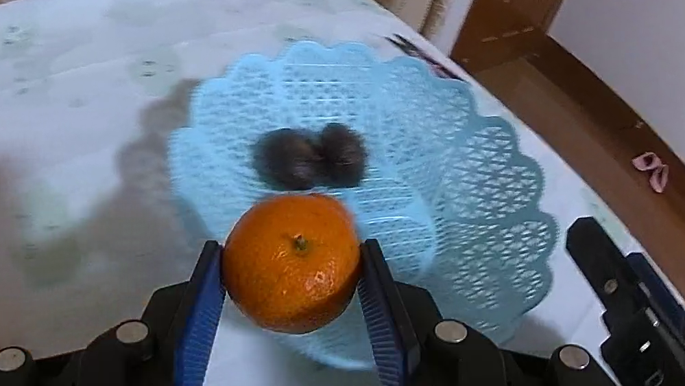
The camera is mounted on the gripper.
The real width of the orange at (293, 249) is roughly 37 millimetres.
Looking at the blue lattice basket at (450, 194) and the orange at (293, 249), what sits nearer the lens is the orange.
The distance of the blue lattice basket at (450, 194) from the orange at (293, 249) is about 190 millimetres.
